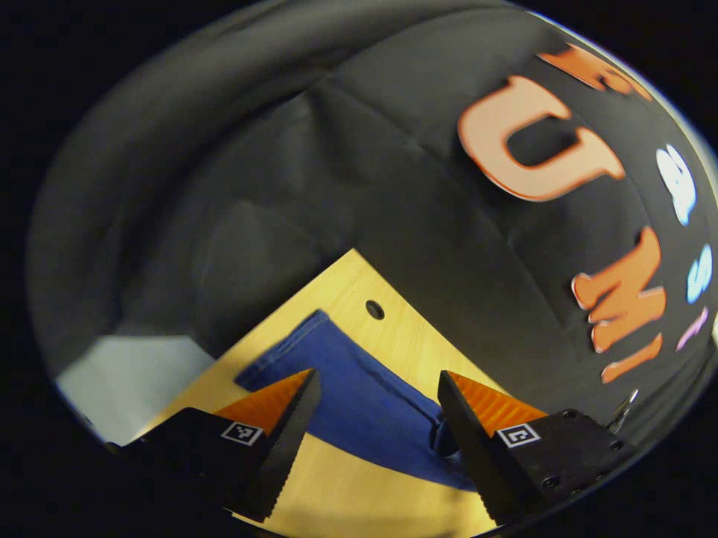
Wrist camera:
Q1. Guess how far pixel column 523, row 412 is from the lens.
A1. Approximately 0.071 m

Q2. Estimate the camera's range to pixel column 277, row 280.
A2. Approximately 0.738 m

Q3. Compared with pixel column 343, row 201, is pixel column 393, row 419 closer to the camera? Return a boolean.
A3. True

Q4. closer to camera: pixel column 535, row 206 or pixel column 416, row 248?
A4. Pixel column 535, row 206

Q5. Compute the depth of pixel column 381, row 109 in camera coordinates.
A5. Approximately 0.407 m

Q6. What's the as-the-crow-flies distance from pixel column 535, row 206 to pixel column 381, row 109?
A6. Approximately 0.412 m

